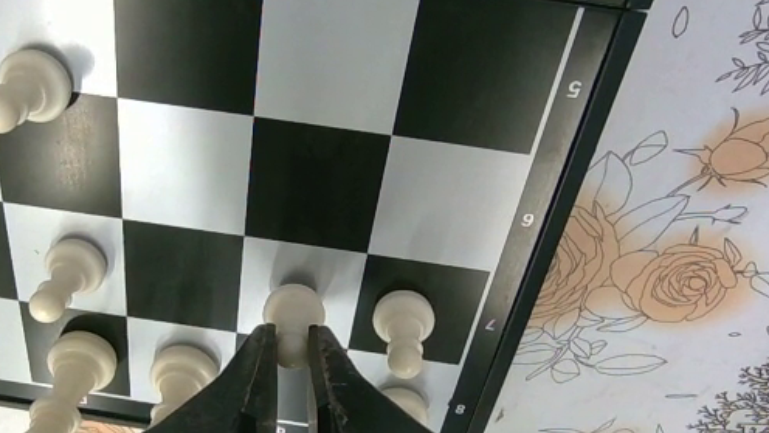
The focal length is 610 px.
<question>If this photo were rotated 360 degrees, which side would the white pawn at x=33, y=89 be on, left or right? Answer in JSON.</question>
<answer>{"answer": "left"}</answer>
<question>If the robot's rightward approach in the camera view was meant to end in line with the white pawn at x=33, y=89, which error did it make, overshot or stopped short? Answer in JSON.</question>
<answer>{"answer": "overshot"}</answer>
